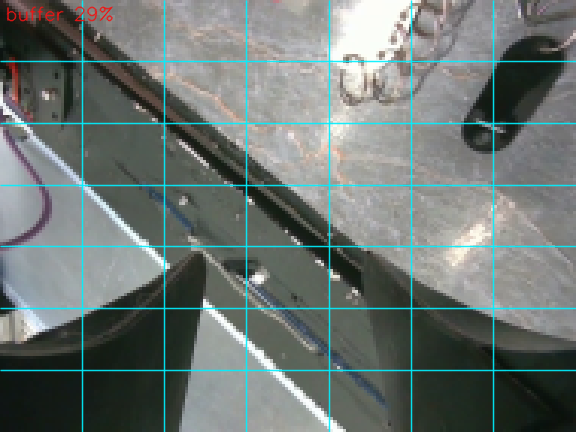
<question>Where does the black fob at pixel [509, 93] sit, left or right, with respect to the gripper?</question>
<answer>Right.</answer>
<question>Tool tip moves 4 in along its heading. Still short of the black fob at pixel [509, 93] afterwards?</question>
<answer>Nope.</answer>
